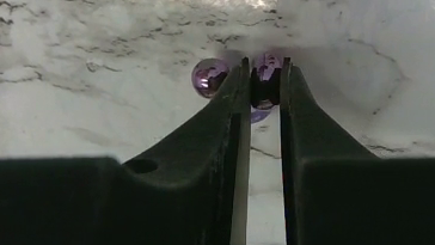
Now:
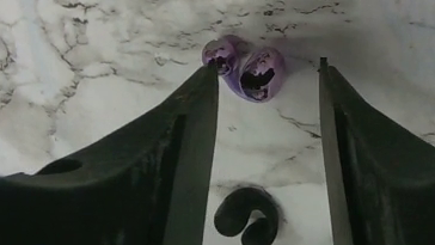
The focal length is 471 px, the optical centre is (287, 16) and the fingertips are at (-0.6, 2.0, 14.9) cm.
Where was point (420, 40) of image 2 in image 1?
[357, 56]
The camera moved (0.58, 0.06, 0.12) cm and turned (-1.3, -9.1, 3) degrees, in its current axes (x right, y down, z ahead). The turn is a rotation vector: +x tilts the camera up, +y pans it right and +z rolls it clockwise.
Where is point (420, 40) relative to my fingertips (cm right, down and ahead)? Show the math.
Same point in image 1: (357, 56)
Lens distortion: small
Without the rotation = (357, 56) rotated by (1.3, 9.1, -3) degrees = (438, 41)
Parallax in x = 438 - 420 = 18 px
Pixels from centre = 438 - 287 = 151 px
Depth = (focal length * move right - pixels from centre * move ahead) / parallax = (471 * 0.58 - 151 * 0.12) / 18 = (273.18 - 18.12) / 18 = 255.06 / 18 = 14.2 cm
Right of the camera = (x - centre x) * depth / focal length = (420 - 287) * 14.2 / 471 = 4.0 cm
Down from the camera = (y - centre y) * depth / focal length = (40 - 16) * 14.2 / 471 = 0.7 cm
Offset = (right, down, depth) - fingertips = (4.0, 0.7, 14.2) - (-0.6, 2.0, 14.9) = (4.6, -1.3, -0.7) cm
Between the fingers? maybe
